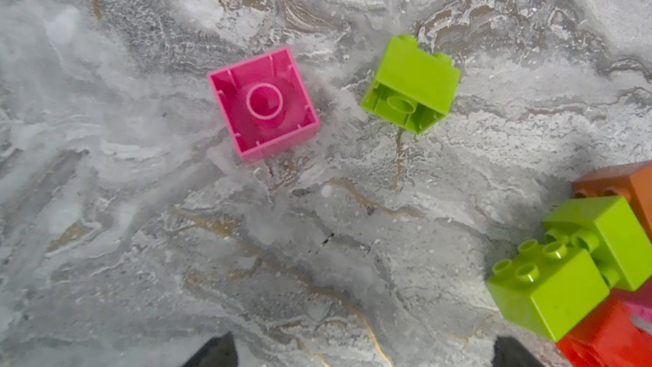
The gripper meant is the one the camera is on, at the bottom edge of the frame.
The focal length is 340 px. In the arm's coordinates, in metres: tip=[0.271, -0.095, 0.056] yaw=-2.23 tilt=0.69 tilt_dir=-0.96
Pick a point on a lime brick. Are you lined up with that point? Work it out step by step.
Lime brick: pixel (595, 224)
Going straight down, the gripper lands at: (337, 317)
Gap right in the image ≈ 0.101 m
Gap up in the image ≈ 0.035 m
Image right, in the arm's axes = (cos(yaw), sin(yaw)) = (cos(-2.23), sin(-2.23)) = (-0.612, -0.790)
Image up, in the arm's axes = (-sin(yaw), cos(yaw)) = (0.790, -0.612)
Move = gap right × image right + gap up × image up = 0.101 × (-0.612, -0.790) + 0.035 × (0.790, -0.612) = (-0.034, -0.101) m
Goal = tip + move = (0.271, -0.095) + (-0.034, -0.101) = (0.237, -0.196) m
Distance to move = √((-0.034)² + (-0.101)²) = 0.107 m
Lined up (within 0.02 m)? 0.107 ≥ 0.02, so no
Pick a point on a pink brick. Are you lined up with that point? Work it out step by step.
Pink brick: pixel (258, 89)
Going straight down, the gripper lands at: (337, 317)
Gap right in the image ≈ -0.034 m
Gap up in the image ≈ 0.082 m
Image right, in the arm's axes = (cos(yaw), sin(yaw)) = (cos(-2.23), sin(-2.23)) = (-0.612, -0.790)
Image up, in the arm's axes = (-sin(yaw), cos(yaw)) = (0.790, -0.612)
Move = gap right × image right + gap up × image up = -0.034 × (-0.612, -0.790) + 0.082 × (0.790, -0.612) = (0.086, -0.023) m
Goal = tip + move = (0.271, -0.095) + (0.086, -0.023) = (0.357, -0.118) m
Distance to move = √(0.086² + (-0.023)²) = 0.089 m
Lined up (within 0.02 m)? 0.089 ≥ 0.02, so no
